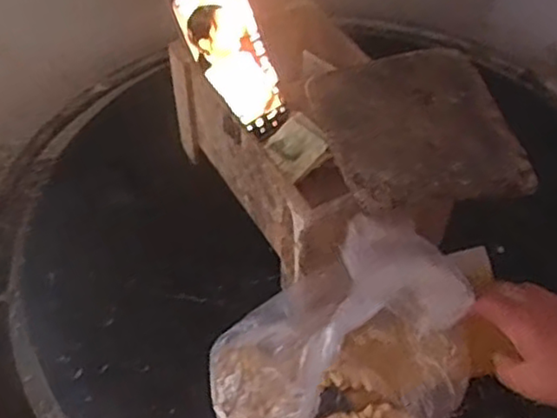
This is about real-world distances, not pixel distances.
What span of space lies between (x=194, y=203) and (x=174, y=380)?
0.695 feet

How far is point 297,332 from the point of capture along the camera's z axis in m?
0.545

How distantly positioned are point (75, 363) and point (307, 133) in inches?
11.55

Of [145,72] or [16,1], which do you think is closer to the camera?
[145,72]

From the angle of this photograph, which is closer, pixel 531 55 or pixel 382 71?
pixel 382 71

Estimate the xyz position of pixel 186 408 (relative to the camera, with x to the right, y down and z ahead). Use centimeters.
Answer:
(-7.5, 16.4, 55.7)

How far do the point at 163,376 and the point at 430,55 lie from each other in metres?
0.374

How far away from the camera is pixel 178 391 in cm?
56.6

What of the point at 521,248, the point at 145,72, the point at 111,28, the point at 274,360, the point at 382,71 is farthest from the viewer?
the point at 111,28

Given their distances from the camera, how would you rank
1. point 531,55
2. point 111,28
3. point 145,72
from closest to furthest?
1. point 145,72
2. point 531,55
3. point 111,28

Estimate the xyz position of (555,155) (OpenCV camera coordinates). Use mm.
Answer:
(314, -60, 773)

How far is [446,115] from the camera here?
1.870ft

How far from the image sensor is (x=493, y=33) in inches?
45.74

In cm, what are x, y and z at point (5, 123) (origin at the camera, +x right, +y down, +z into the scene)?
(-40.5, -12.6, 100.8)

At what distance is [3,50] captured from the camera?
1.000m

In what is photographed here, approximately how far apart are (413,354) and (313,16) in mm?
343

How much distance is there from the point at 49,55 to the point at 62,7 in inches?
3.23

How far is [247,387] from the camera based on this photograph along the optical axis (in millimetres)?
544

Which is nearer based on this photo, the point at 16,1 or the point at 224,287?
the point at 224,287

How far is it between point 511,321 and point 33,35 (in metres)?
0.827

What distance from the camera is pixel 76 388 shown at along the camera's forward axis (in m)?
0.576

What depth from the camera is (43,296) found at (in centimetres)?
62.3

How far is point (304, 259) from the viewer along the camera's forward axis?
1.786 feet
